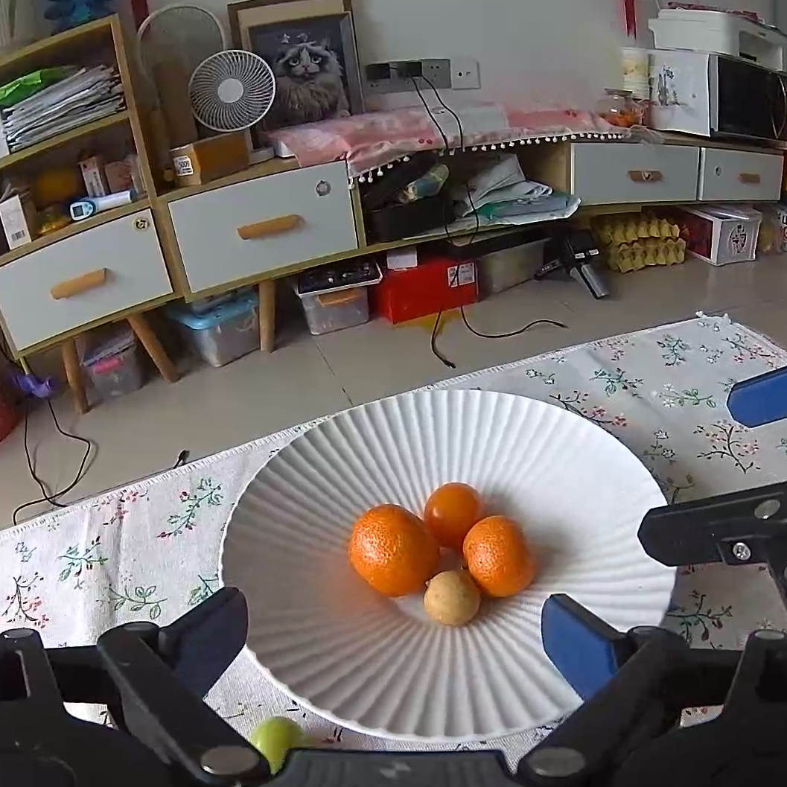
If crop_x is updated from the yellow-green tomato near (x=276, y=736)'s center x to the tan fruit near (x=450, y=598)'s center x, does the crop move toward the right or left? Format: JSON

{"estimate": "right"}

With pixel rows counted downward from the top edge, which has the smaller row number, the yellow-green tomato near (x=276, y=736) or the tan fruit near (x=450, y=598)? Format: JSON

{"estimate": "the tan fruit"}

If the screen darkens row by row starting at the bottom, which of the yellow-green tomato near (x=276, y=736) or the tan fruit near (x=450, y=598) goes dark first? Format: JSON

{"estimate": "the yellow-green tomato"}

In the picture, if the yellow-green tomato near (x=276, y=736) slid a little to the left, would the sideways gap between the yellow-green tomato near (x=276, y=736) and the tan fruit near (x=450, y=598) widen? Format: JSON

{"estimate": "yes"}

